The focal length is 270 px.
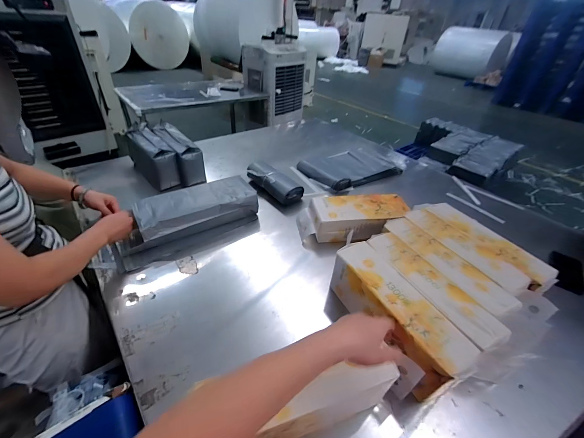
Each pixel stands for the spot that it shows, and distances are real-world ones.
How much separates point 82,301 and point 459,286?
90.1 centimetres

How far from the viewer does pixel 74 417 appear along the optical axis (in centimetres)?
45.4

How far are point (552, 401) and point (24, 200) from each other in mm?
1178

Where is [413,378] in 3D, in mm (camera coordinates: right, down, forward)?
(205, 270, 451)

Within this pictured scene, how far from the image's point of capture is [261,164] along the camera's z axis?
3.515 feet

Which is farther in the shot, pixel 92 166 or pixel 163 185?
pixel 92 166

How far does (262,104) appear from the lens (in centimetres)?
261.2

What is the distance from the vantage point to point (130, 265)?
2.330ft

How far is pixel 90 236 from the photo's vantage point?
0.644 metres

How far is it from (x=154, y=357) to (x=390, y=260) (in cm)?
54.0

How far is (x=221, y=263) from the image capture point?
0.742m

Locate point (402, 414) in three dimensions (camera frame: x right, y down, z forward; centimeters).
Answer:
(20.5, 36.3, 49.6)

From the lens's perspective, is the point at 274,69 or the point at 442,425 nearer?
the point at 442,425

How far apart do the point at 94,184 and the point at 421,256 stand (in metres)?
1.187

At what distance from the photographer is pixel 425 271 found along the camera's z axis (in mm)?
598

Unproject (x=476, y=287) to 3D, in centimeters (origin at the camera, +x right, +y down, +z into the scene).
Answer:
(38.9, 14.4, 56.5)

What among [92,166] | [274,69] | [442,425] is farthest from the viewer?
[274,69]

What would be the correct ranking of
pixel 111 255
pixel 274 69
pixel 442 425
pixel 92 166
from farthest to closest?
pixel 274 69, pixel 92 166, pixel 111 255, pixel 442 425

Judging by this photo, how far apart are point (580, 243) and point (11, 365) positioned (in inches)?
63.91

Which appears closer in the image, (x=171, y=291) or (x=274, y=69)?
(x=171, y=291)

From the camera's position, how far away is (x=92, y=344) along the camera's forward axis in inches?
29.02

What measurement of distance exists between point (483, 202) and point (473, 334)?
2.523 ft

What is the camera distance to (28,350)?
58.6cm
